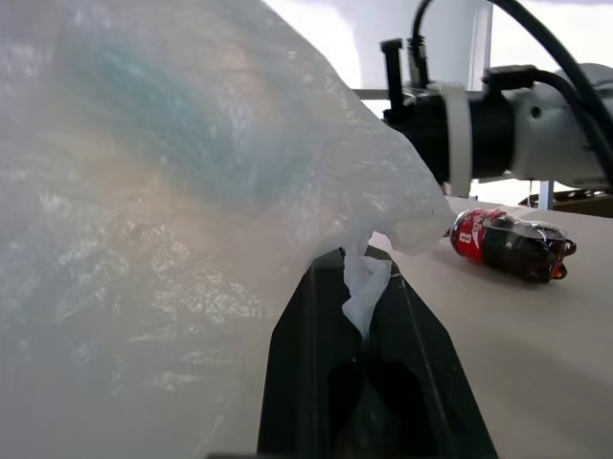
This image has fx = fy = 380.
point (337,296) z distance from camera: 7 centimetres
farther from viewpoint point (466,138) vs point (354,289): point (466,138)
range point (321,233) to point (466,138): 14 centimetres
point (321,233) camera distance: 10 centimetres
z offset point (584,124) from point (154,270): 6 centimetres
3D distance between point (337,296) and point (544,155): 18 centimetres
